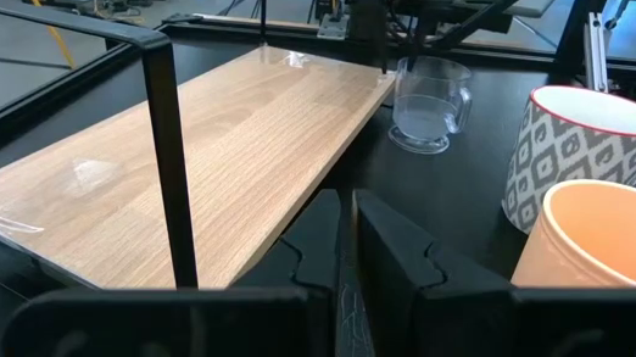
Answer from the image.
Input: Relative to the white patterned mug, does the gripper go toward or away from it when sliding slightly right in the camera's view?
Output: Toward.
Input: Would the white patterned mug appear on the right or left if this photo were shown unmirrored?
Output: Right.
